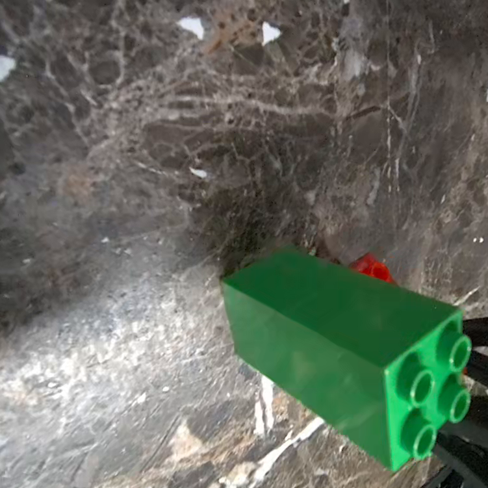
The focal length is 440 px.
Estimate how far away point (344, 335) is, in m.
0.12
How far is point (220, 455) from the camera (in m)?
0.17
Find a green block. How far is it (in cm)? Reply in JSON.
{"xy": [366, 350], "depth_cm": 10.9}
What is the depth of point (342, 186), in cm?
18.7
